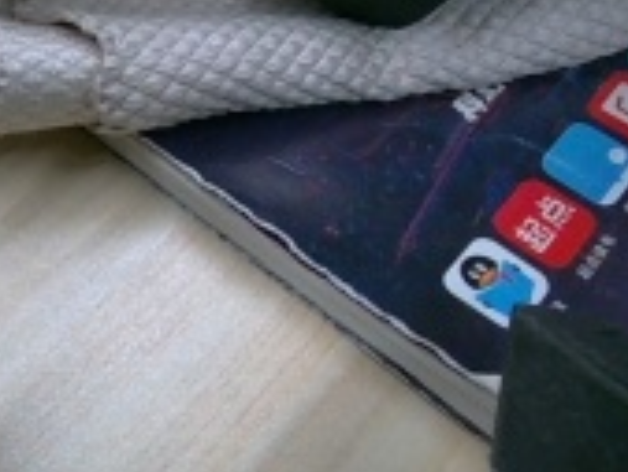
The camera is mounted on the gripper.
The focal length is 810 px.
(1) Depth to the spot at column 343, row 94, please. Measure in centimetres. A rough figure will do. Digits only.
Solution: 14
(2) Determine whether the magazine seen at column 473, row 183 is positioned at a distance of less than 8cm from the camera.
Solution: no
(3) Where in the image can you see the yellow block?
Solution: not in the image
